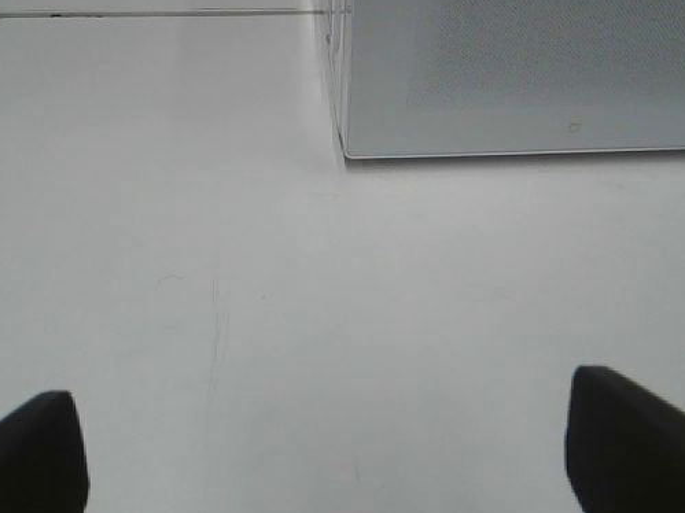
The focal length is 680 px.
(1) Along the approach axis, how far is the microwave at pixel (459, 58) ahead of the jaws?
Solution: About 377 mm along the axis.
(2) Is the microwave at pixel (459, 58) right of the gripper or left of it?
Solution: Right, I think.
